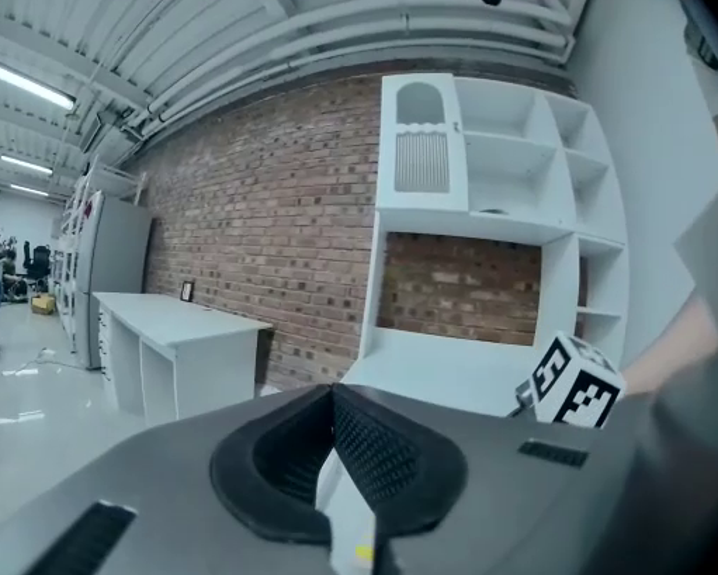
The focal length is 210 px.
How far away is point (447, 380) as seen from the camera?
603 millimetres

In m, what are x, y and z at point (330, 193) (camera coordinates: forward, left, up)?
(1.083, 0.144, 0.512)

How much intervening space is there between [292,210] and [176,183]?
142.5 cm

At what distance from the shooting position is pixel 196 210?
131.7 cm

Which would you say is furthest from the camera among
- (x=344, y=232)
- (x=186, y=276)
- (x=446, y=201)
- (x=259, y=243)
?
(x=186, y=276)

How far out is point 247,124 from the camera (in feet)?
4.098

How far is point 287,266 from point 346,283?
35.3 cm

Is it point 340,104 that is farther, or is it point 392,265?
point 340,104

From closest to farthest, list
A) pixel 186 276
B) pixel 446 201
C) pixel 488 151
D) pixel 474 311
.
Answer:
pixel 446 201 → pixel 488 151 → pixel 474 311 → pixel 186 276

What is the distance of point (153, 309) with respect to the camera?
0.822 metres

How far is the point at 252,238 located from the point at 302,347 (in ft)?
2.401

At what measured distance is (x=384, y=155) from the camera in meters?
0.694

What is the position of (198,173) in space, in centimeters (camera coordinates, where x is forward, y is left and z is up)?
(133.8, 131.2, 96.7)

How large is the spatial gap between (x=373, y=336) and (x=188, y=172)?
2.034 m

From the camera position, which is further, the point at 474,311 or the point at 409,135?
the point at 474,311

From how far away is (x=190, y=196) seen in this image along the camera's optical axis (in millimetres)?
1344

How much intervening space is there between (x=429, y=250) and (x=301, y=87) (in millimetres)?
1503

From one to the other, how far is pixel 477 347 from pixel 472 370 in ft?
0.456

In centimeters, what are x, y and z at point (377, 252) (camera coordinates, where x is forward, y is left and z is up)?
(72.3, -6.3, 12.0)

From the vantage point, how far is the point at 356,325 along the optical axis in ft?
3.380

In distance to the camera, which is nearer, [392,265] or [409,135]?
[409,135]

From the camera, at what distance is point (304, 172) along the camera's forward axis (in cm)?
112.3

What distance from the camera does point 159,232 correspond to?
1.427 metres
